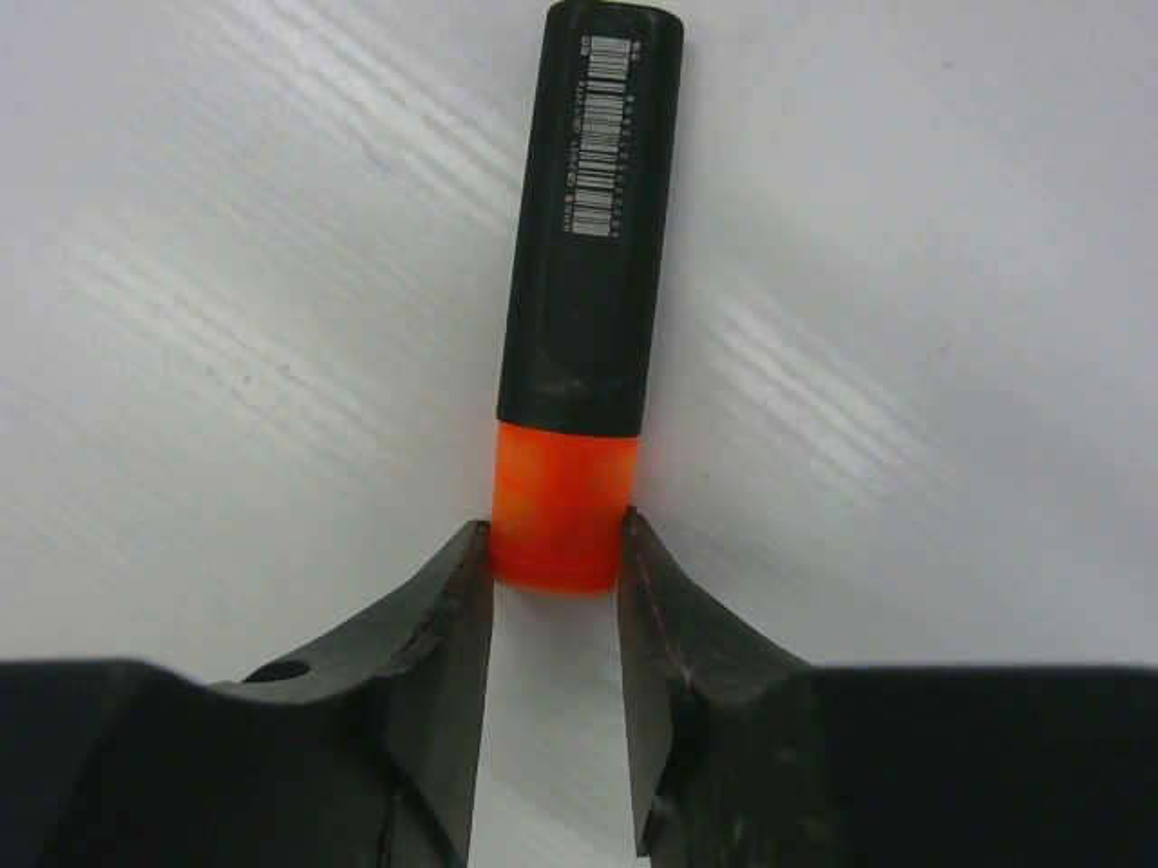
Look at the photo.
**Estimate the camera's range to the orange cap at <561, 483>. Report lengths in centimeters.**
13.3 centimeters from the camera.

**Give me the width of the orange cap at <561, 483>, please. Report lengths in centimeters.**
Somewhere near 2.5 centimeters.

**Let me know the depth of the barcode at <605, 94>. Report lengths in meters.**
Around 0.120 meters.

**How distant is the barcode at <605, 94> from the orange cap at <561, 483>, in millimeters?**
Looks like 68 millimeters.

